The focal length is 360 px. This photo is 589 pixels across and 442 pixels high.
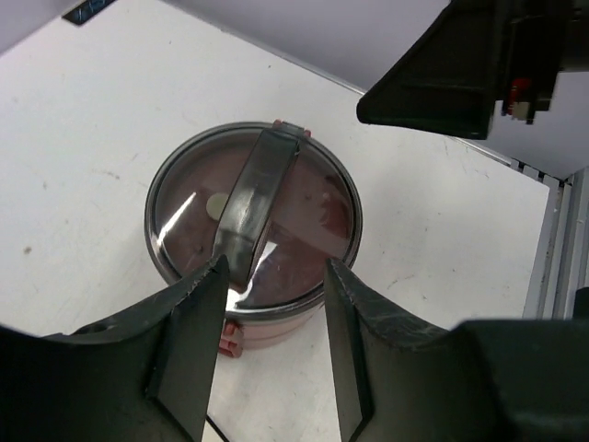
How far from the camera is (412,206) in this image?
0.43 metres

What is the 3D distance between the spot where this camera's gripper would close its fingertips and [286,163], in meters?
0.08

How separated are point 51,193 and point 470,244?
472 millimetres

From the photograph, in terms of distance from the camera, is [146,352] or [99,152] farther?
[99,152]

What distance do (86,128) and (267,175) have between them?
0.33 m

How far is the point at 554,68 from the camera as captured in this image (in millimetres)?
163

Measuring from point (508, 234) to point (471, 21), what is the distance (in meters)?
0.34

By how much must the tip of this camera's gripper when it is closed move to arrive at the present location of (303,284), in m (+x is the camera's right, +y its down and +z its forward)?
(0.015, 0.019, 0.066)

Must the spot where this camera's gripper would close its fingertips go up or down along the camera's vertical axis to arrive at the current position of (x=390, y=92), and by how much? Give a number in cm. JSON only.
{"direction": "up", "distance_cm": 9.3}

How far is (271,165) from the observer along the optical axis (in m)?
0.21

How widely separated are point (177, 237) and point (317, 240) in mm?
87

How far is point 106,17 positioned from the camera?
0.51 meters

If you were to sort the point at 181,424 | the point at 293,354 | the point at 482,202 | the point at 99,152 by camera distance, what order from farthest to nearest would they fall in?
the point at 482,202
the point at 99,152
the point at 293,354
the point at 181,424

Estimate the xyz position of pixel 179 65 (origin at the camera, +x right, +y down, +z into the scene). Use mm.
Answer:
(-147, -214, 484)

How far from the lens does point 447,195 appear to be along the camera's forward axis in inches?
17.51

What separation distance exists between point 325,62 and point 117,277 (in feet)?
1.33

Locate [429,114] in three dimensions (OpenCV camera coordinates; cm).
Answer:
(7.9, -6.1, 20.1)

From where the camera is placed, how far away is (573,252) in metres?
0.43

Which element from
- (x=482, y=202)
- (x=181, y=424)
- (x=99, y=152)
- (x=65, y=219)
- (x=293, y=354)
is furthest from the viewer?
(x=482, y=202)

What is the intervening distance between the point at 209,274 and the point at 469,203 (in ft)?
1.35

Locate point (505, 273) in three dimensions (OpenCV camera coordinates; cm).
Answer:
(24.9, 5.5, 40.8)

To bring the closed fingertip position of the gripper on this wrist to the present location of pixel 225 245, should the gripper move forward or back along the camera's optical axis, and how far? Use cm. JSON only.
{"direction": "forward", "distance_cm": 4.1}

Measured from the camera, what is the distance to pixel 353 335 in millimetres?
82

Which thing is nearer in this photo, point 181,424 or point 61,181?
point 181,424

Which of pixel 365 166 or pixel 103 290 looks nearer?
pixel 103 290

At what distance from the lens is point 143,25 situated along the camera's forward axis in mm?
509

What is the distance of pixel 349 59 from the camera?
51.2 centimetres
